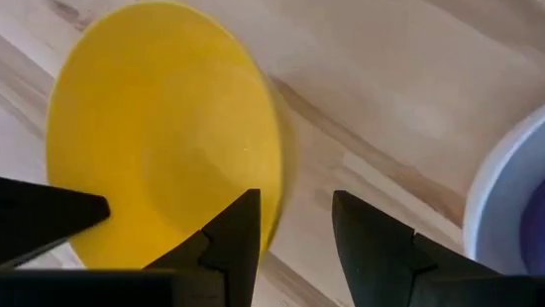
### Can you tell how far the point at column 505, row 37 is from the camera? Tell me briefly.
Seen from the camera, the point at column 505, row 37 lies at a depth of 17.1cm.

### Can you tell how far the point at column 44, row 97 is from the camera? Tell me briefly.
Seen from the camera, the point at column 44, row 97 lies at a depth of 25.5cm.

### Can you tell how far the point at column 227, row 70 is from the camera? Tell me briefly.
Seen from the camera, the point at column 227, row 70 lies at a depth of 16.7cm.

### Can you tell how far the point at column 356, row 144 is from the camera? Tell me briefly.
Seen from the camera, the point at column 356, row 144 lies at a depth of 19.7cm.

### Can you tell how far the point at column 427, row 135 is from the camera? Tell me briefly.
Seen from the camera, the point at column 427, row 135 lies at a depth of 18.6cm.

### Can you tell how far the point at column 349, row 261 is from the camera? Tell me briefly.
Seen from the camera, the point at column 349, row 261 lies at a depth of 9.1cm.

